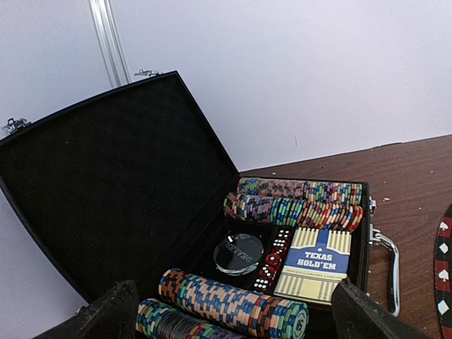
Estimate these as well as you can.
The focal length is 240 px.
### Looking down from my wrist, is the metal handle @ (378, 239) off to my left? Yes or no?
no

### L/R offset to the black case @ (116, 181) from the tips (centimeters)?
13 left

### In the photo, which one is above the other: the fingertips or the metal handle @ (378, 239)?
the metal handle @ (378, 239)

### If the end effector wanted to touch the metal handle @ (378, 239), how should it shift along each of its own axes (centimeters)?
16 right / 7 down / 11 forward

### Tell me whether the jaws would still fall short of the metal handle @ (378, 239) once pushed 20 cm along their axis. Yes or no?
no

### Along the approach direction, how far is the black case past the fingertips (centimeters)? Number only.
15

